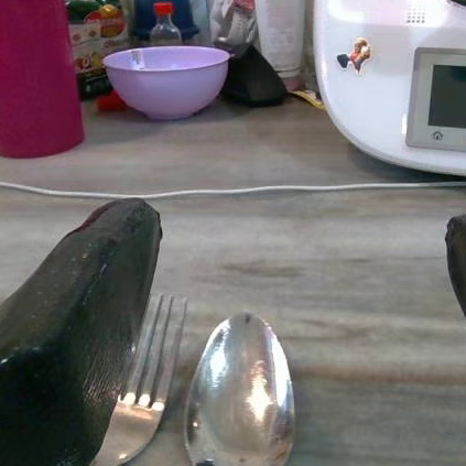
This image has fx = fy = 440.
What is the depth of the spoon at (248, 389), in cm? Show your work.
Actual size ~ 4.0 cm
Edges: (188, 389), (292, 389)
Size in the image = 292 - 188 = 104 px
Distance = focal length * actual size / size in the image = 440 * 4.0 / 104 = 16.9 cm
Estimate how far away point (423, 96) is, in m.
0.349
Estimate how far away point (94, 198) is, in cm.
33.9
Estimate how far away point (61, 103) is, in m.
0.407
